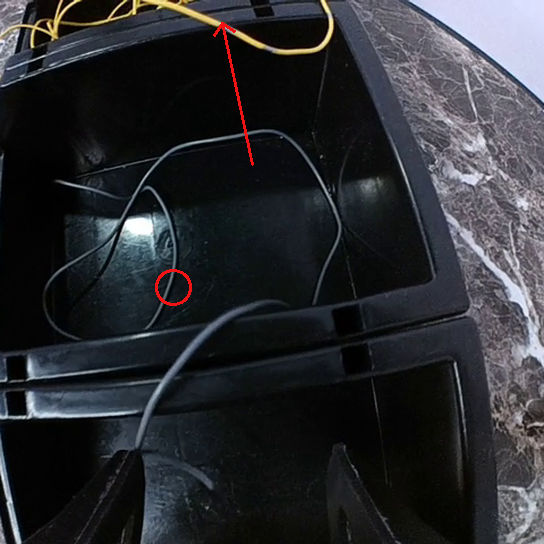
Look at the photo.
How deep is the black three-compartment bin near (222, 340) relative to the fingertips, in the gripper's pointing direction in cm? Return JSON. {"result_cm": 1.4}
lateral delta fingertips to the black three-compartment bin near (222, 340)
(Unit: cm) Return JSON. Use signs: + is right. {"right_cm": -0.3}
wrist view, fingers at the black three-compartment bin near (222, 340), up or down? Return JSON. {"result": "up"}
